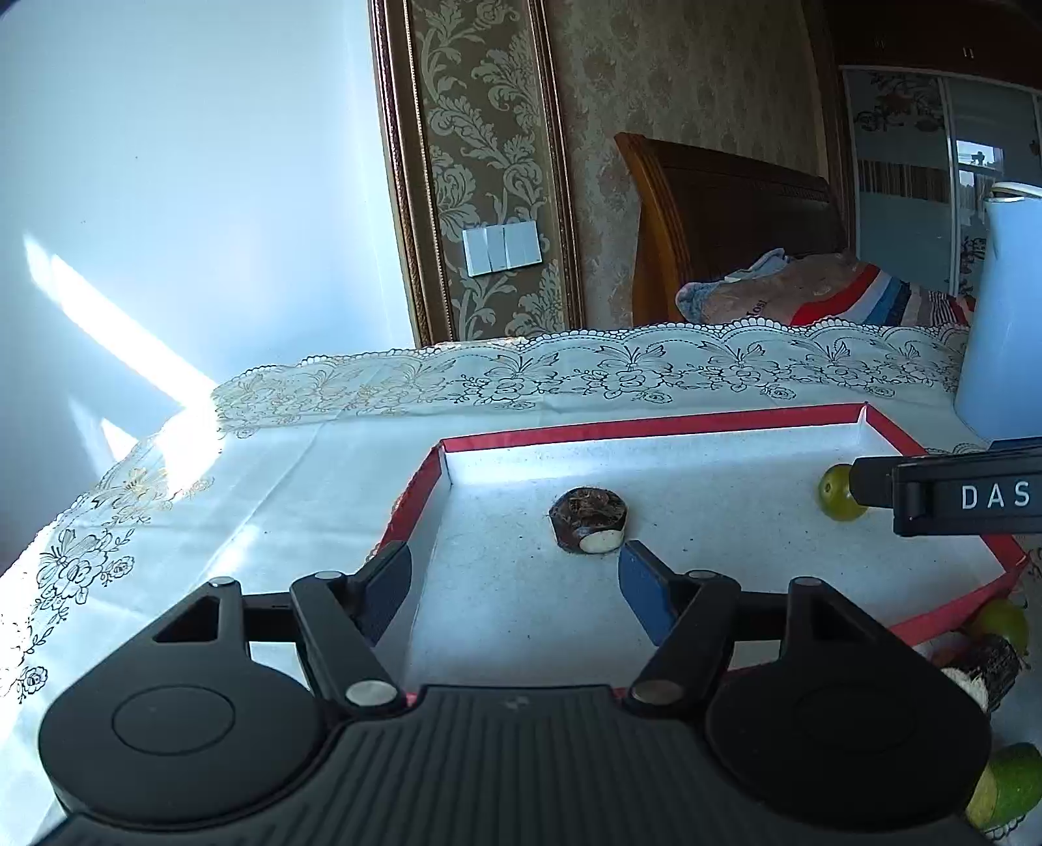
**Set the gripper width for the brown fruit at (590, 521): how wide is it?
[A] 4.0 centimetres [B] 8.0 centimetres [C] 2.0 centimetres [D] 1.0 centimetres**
[A]

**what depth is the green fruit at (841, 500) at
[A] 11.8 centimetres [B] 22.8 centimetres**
[B]

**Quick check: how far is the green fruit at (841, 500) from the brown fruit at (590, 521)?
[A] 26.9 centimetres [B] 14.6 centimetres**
[B]

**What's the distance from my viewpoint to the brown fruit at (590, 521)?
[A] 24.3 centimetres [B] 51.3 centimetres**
[A]

